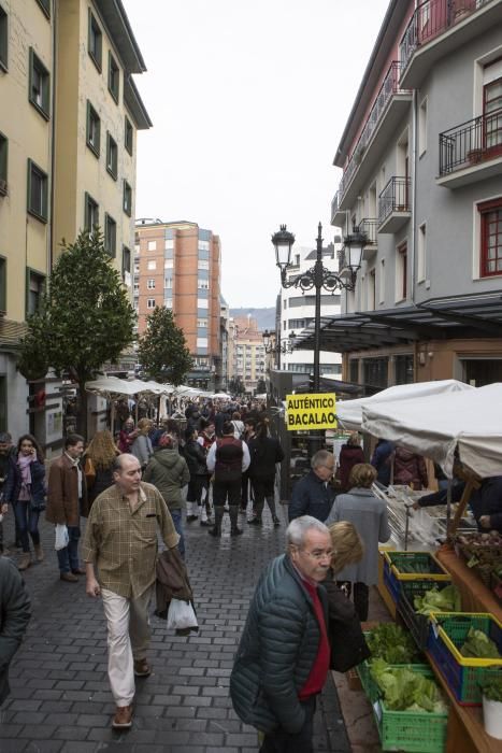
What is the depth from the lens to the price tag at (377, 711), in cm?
425.0
